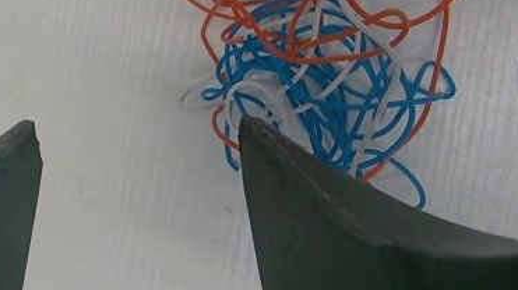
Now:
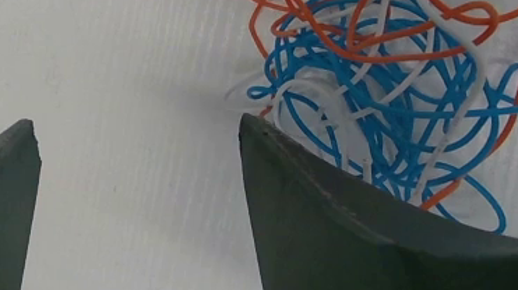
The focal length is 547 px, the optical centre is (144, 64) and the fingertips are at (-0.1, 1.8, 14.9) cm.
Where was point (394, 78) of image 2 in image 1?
[328, 76]
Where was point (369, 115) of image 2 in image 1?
[308, 109]
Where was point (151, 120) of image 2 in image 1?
[113, 124]
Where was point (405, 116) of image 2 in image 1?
[339, 109]
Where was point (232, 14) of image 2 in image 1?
[185, 24]
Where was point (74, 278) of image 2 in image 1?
[42, 278]
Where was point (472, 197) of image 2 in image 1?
[397, 176]
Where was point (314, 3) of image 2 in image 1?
[258, 12]
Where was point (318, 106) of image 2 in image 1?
[264, 104]
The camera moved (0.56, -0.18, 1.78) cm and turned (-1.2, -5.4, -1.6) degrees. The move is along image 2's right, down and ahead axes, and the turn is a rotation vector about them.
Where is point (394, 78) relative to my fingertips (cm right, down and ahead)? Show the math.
Match in image 1: (328, 76)
Lens distortion: small
Without the rotation = (328, 76) rotated by (1.2, 5.4, 1.6) degrees = (387, 71)
Shift in x = 387 - 394 = -7 px, too small to triangulate
Estimated depth ~ 18.1 cm
Right of the camera = (x - centre x) * depth / focal length = (394 - 144) * 18.1 / 547 = 8.3 cm
Down from the camera = (y - centre y) * depth / focal length = (78 - 64) * 18.1 / 547 = 0.5 cm
From the fingertips = (right, down, depth) - fingertips = (8.3, 0.5, 18.1) - (-0.1, 1.8, 14.9) = (8.4, -1.3, 3.2) cm
Between the fingers? no
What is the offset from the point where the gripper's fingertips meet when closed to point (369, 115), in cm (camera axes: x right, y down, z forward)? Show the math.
Match in image 1: (308, 109)
Lens distortion: small, but the point shifts too little to triangulate reliably
Estimated depth ~ 18.8 cm
Right of the camera = (x - centre x) * depth / focal length = (369 - 144) * 18.8 / 547 = 7.7 cm
Down from the camera = (y - centre y) * depth / focal length = (115 - 64) * 18.8 / 547 = 1.8 cm
From the fingertips = (right, down, depth) - fingertips = (7.7, 1.8, 18.8) - (-0.1, 1.8, 14.9) = (7.8, 0.0, 3.9) cm
Between the fingers? no
